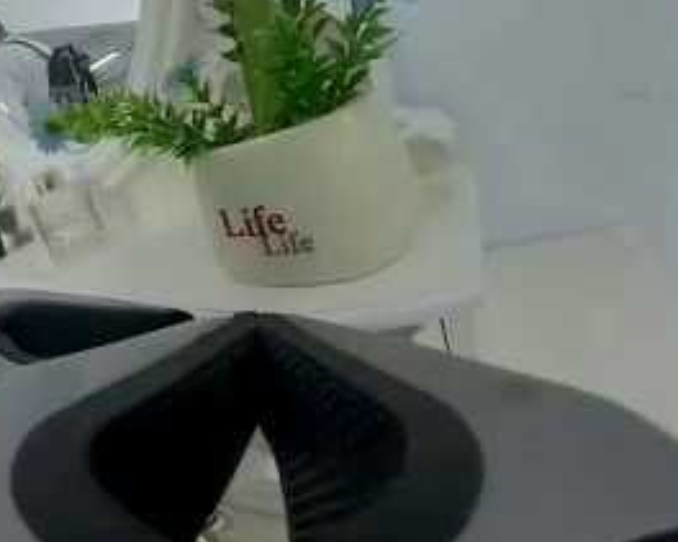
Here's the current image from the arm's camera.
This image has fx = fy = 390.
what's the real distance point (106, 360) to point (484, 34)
11.0 inches
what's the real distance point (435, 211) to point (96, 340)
7.5 inches
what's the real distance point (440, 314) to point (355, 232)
2.0 inches
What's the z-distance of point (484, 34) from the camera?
9.0 inches
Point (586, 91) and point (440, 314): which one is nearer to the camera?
point (440, 314)
